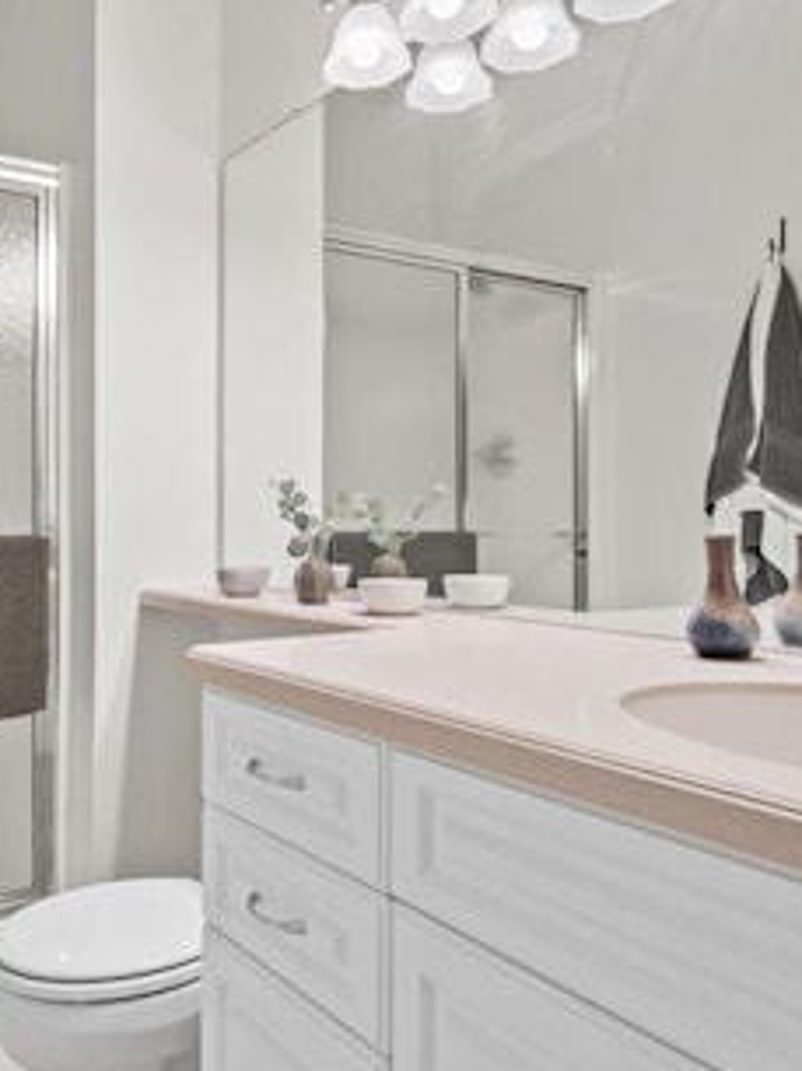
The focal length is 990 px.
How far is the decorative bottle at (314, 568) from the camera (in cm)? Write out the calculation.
Edges: (309, 533), (317, 605)
Actual size ≈ 14.4 cm
Size in pixels = √((317 - 309)² + (605 - 533)²) = 72 px
Distance from the camera = focal length × actual size / size in pixels = 990 × 14.4 / 72 = 198.0 cm
